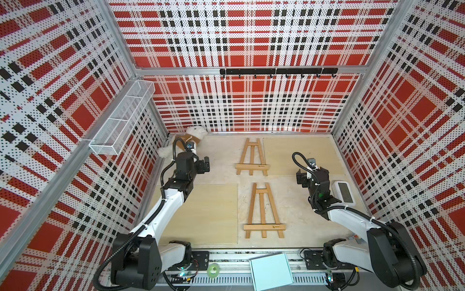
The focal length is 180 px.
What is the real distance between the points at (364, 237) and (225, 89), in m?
0.909
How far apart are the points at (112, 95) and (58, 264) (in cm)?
62.7
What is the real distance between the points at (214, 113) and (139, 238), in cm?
87.8
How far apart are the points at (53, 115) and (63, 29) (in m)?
0.281
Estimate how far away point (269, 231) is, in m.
0.818
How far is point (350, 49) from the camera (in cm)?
85.5
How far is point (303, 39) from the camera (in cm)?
82.0
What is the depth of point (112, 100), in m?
0.775
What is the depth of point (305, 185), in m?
0.816
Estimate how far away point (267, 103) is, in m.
1.116
